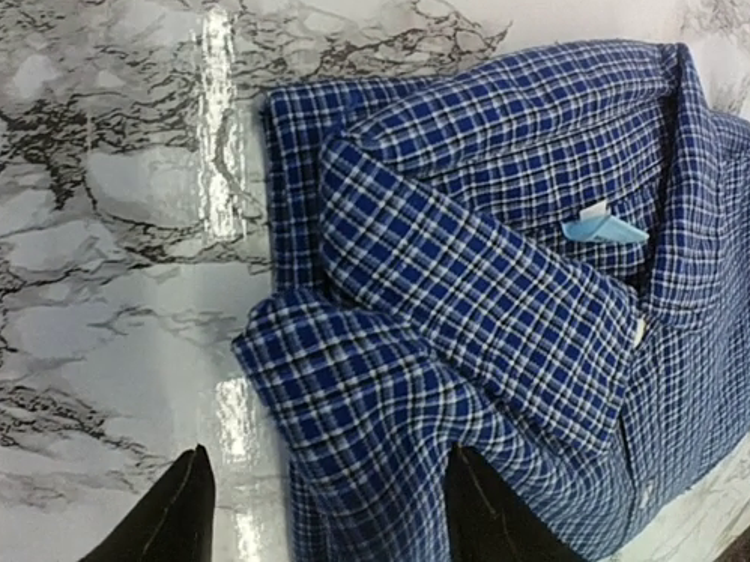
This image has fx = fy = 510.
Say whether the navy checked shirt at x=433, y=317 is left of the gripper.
No
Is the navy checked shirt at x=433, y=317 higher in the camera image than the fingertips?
Yes
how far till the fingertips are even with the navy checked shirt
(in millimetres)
38
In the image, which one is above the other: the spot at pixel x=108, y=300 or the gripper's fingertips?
The spot at pixel x=108, y=300
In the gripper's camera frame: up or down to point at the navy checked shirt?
up
